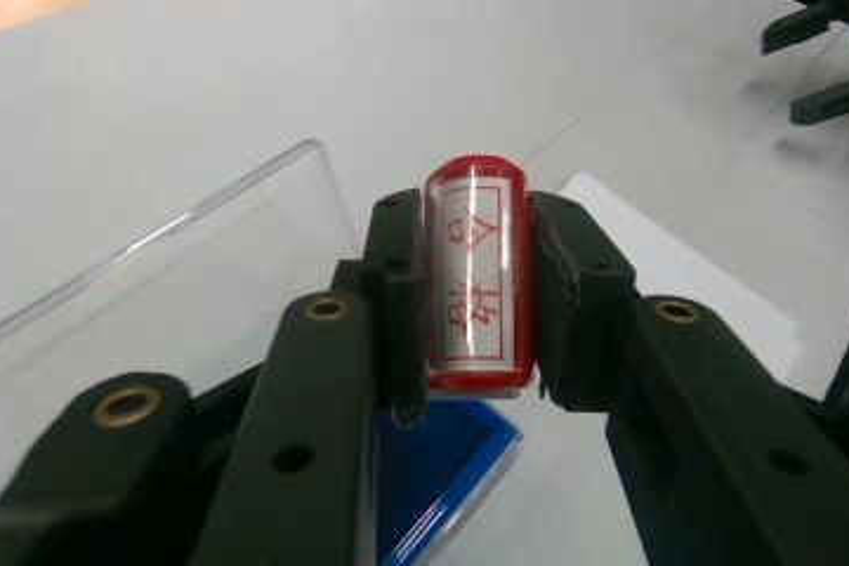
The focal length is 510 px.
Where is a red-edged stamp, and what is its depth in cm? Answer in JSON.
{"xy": [475, 277], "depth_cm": 10.3}
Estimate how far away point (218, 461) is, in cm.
6.7
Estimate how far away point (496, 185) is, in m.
0.106
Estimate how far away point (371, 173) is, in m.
0.298
